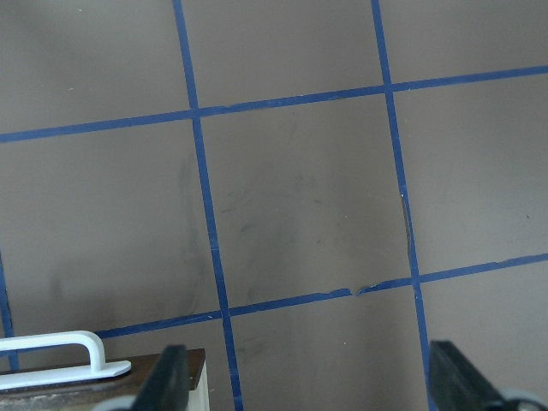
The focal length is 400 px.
the white handle @ 98,368 sideways correction (metres; positive means right): -0.151
fingertip advance needed to reach the white handle @ 98,368 (metres): 0.143
